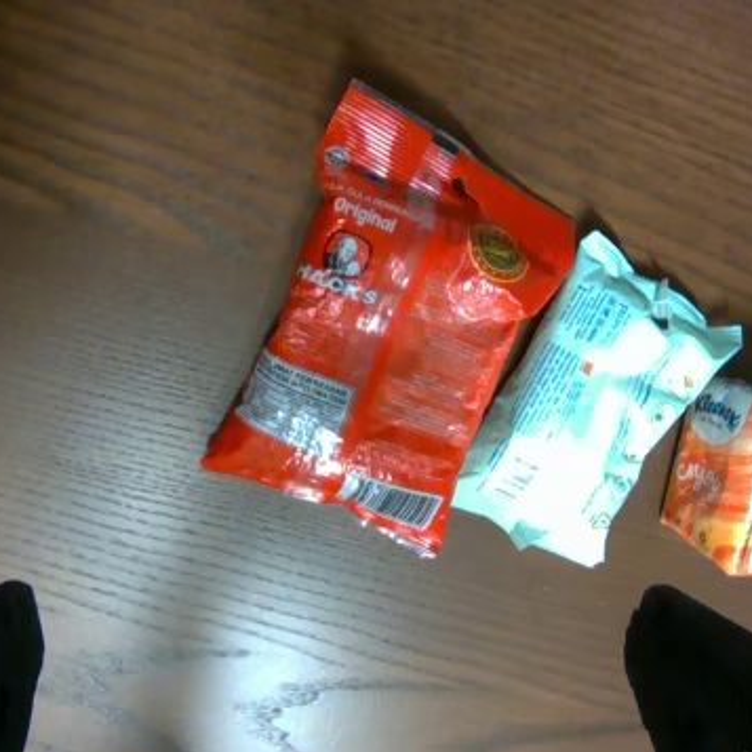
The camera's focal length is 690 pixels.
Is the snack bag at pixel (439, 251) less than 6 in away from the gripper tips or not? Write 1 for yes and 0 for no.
0
